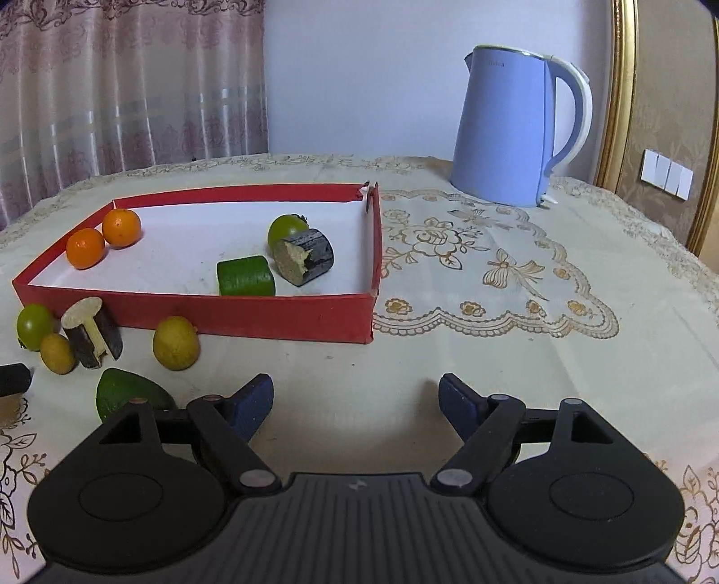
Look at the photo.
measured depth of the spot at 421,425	0.148m
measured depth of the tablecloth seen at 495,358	0.184m
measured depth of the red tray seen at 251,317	0.178m
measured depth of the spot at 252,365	0.176m
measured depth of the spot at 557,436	0.067m
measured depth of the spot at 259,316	0.178m
